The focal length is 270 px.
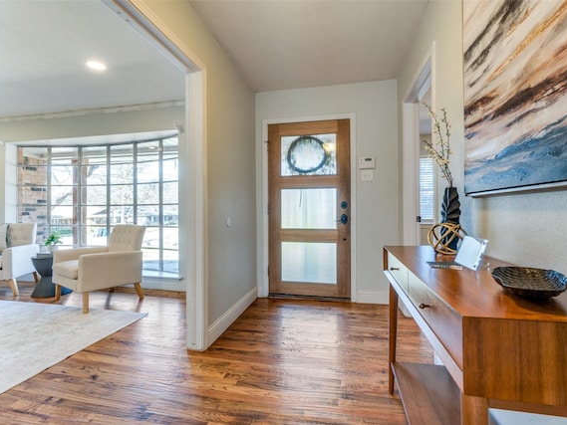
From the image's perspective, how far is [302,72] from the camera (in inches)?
111

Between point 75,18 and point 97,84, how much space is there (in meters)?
1.23

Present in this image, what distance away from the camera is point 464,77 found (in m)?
1.35

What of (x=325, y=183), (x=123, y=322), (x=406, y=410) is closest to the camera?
(x=406, y=410)

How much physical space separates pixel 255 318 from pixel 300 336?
0.57 metres

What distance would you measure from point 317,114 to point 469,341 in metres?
2.96

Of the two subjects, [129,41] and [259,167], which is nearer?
[129,41]

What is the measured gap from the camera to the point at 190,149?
6.71 feet

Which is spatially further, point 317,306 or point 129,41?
point 317,306

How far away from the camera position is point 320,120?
124 inches

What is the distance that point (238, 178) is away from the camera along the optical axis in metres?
2.76

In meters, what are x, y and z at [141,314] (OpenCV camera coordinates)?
(-1.48, 1.06, 2.81)

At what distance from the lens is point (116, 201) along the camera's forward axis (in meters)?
4.23

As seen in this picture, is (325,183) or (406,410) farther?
(325,183)

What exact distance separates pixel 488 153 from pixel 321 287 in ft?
7.87

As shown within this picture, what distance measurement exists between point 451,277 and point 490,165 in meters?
0.59

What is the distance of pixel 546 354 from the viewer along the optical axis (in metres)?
0.51

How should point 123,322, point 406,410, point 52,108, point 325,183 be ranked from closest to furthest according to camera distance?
1. point 406,410
2. point 123,322
3. point 325,183
4. point 52,108

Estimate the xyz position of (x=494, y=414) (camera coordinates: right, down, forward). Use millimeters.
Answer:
(927, 887, 1177)

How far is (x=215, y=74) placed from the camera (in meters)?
2.30

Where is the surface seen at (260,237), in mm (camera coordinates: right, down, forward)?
(-282, 305, 3305)

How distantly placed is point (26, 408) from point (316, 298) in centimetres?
251

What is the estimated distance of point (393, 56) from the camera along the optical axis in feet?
8.28
